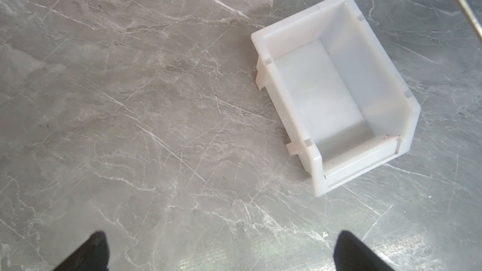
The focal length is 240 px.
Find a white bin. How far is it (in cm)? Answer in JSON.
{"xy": [342, 98], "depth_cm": 31.9}
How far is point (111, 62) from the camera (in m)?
0.349
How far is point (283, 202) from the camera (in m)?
0.296
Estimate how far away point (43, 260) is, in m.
0.296
